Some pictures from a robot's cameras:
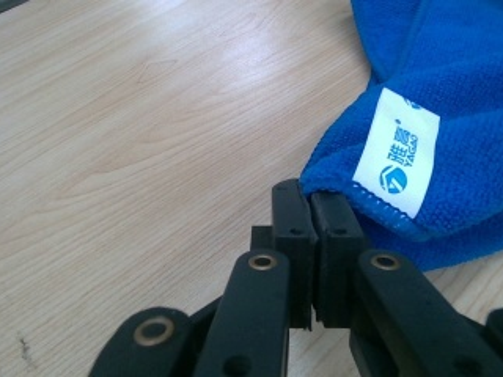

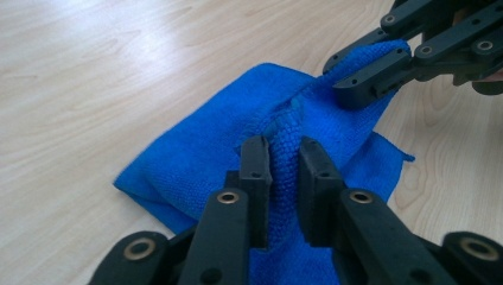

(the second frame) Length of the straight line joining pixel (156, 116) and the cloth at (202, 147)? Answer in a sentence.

It's about 58mm.

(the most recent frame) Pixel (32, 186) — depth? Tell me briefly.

Depth: 154mm.

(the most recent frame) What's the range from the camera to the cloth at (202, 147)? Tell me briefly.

163mm, roughly.

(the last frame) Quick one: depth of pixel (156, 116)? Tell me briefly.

Estimated at 196mm.

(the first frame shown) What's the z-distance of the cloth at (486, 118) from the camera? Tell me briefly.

Maybe 140mm.

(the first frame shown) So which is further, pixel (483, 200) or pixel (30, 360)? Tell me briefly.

Pixel (30, 360), I'd say.

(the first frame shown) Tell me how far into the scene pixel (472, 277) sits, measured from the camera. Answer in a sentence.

It's roughly 129mm from the lens.

